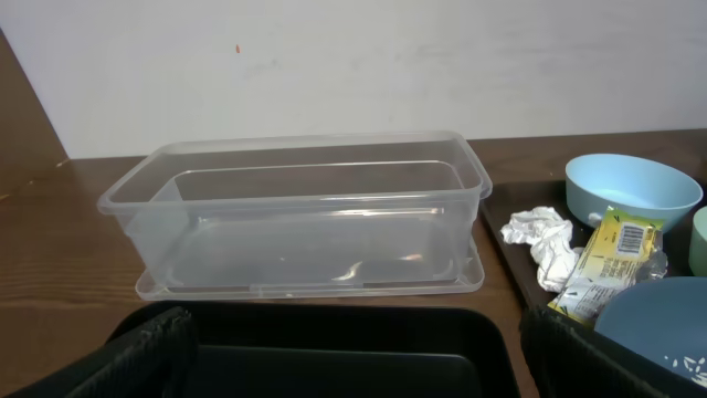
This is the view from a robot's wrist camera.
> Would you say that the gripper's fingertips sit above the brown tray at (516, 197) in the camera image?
No.
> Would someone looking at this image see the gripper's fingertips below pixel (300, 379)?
No.
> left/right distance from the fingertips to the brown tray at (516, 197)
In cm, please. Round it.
20 centimeters to the right to line up with the brown tray at (516, 197).
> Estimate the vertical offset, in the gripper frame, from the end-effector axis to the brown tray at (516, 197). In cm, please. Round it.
The up/down move of the end effector in its own frame that lines it up with the brown tray at (516, 197) is 12 centimeters down.
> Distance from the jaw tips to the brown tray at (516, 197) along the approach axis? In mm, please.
Around 329 millimeters to go.
